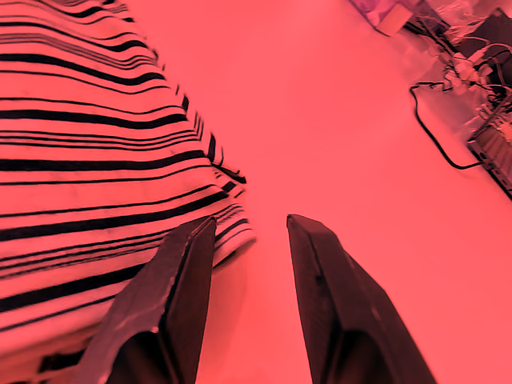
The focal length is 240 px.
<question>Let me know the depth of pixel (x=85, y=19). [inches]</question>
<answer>approx. 6.0in</answer>
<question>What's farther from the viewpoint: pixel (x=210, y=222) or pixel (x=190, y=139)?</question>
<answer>pixel (x=190, y=139)</answer>
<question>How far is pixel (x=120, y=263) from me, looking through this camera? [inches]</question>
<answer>approx. 3.5in</answer>
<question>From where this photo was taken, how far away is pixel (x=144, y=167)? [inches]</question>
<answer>approx. 4.7in</answer>
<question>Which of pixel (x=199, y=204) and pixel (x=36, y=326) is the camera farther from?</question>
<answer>pixel (x=199, y=204)</answer>
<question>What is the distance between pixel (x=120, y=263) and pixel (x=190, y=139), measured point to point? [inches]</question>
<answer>approx. 3.0in</answer>
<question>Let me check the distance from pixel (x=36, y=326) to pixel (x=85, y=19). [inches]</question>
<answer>approx. 7.0in</answer>
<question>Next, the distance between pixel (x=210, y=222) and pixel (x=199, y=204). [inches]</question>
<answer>approx. 1.0in</answer>
